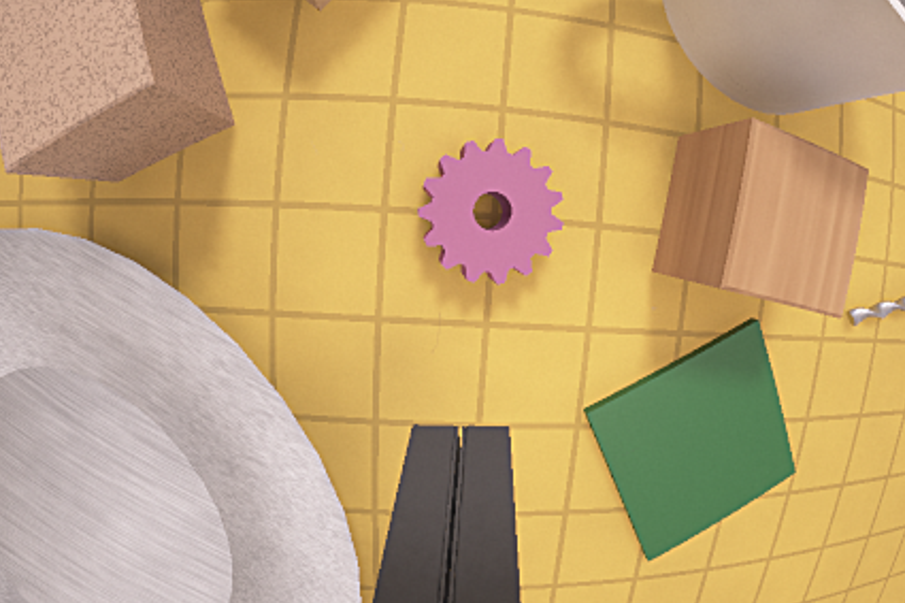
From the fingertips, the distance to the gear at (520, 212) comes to 7.1 cm.
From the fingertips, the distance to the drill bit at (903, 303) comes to 20.0 cm.
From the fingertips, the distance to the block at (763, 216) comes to 9.5 cm.
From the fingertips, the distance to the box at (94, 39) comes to 11.9 cm.
